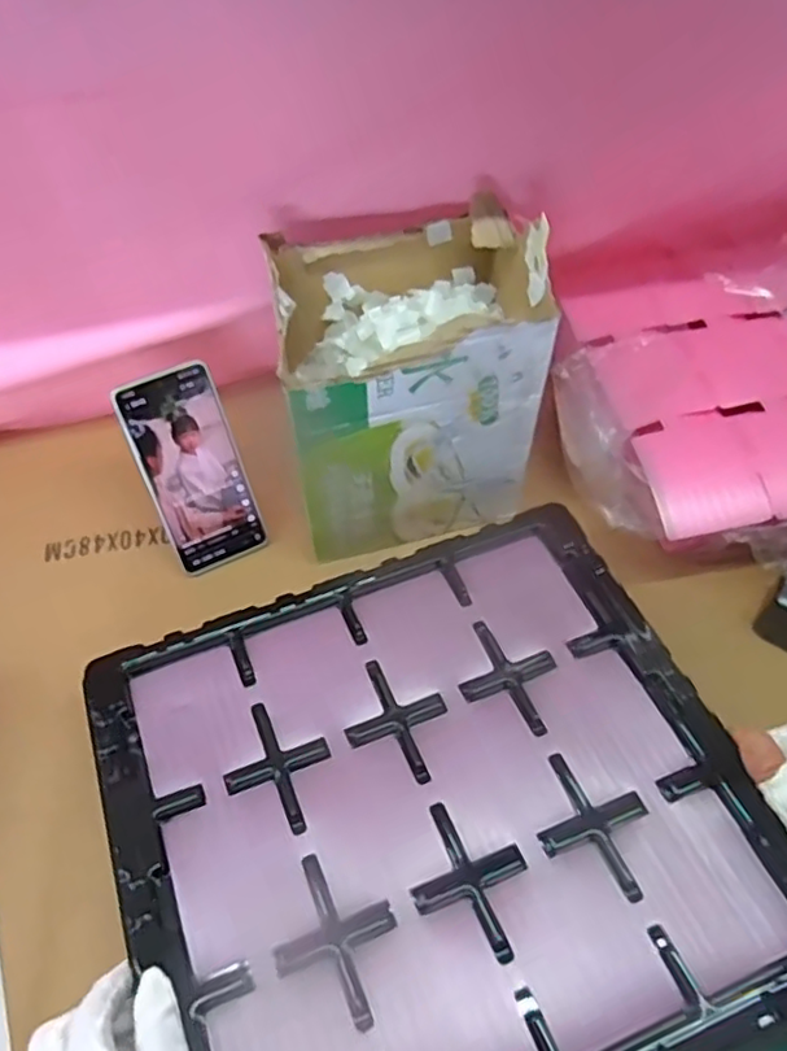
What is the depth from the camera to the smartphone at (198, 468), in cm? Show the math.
Opposite edges: (154, 374), (230, 561)
Actual size across the line of sight ≈ 16.6 cm
Apparent size = sqrt((230 - 154)^2 + (561 - 374)^2) = 202 px
Focal length ≈ 750 px
Depth = focal length * actual size / apparent size = 750 * 16.6 / 202 = 61.6 cm
